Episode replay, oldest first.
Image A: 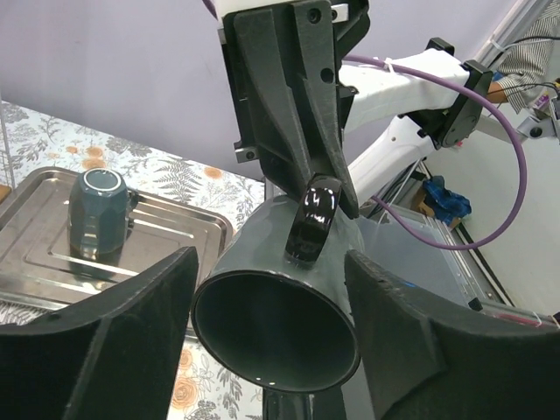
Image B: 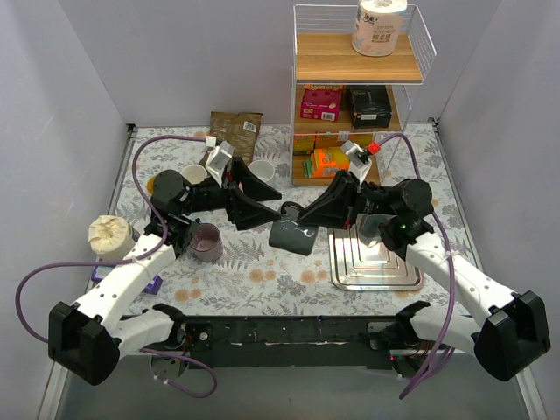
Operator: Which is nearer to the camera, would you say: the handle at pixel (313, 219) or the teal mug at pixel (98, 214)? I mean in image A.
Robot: handle
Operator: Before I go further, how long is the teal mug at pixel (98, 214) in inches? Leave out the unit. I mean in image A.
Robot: 5.4
